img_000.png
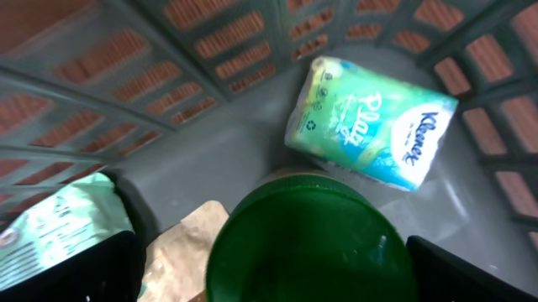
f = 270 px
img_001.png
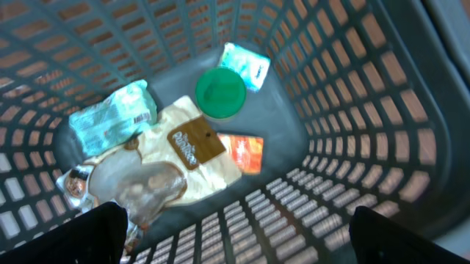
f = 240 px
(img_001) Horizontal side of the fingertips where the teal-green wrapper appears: left
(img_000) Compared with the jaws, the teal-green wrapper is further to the right in the image.
